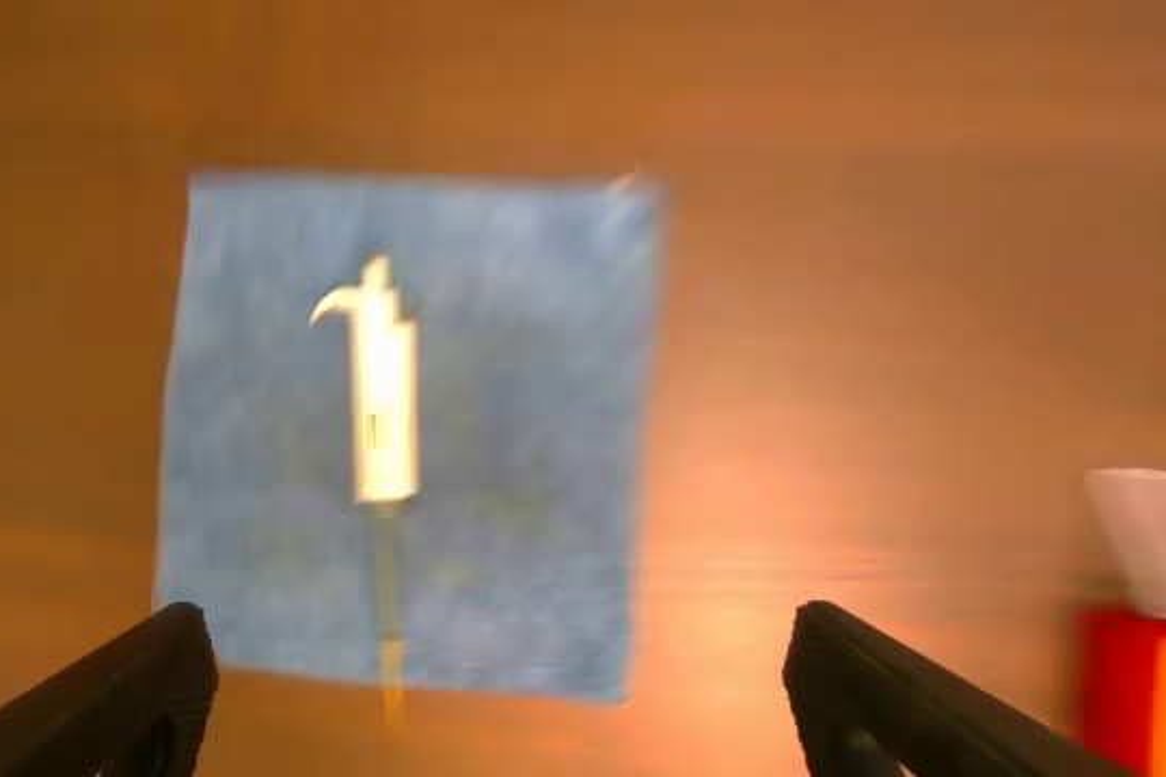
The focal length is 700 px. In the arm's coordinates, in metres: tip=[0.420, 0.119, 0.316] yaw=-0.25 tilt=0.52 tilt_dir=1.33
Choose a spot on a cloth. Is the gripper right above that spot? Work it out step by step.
Cloth: pixel (519, 432)
Going straight down, the gripper lands at: (522, 482)
Error right in the image ≈ -0.002 m
Error up in the image ≈ 0.029 m
Image right, in the arm's axes = (cos(yaw), sin(yaw)) = (cos(-0.25), sin(-0.25)) = (0.969, -0.247)
Image up, in the arm's axes = (-sin(yaw), cos(yaw)) = (0.247, 0.969)
Move = error right · image right + error up · image up = -0.002 · (0.969, -0.247) + 0.029 · (0.247, 0.969) = (0.005, 0.029) m
Target = tip + move = (0.420, 0.119) + (0.005, 0.029) = (0.425, 0.148) m
Distance to move = √(0.005² + 0.029²) = 0.029 m
Lined up (within 0.02 m)? 0.029 ≥ 0.02, so no
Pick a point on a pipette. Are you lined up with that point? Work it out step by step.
Pipette: pixel (381, 406)
Going straight down, the gripper lands at: (522, 482)
Error right in the image ≈ -0.086 m
Error up in the image ≈ 0.044 m
Image right, in the arm's axes = (cos(yaw), sin(yaw)) = (cos(-0.25), sin(-0.25)) = (0.969, -0.247)
Image up, in the arm's axes = (-sin(yaw), cos(yaw)) = (0.247, 0.969)
Move = error right · image right + error up · image up = -0.086 · (0.969, -0.247) + 0.044 · (0.247, 0.969) = (-0.072, 0.064) m
Target = tip + move = (0.420, 0.119) + (-0.072, 0.064) = (0.348, 0.183) m
Distance to move = √((-0.072)² + 0.064²) = 0.096 m
Lined up (within 0.02 m)? 0.096 ≥ 0.02, so no
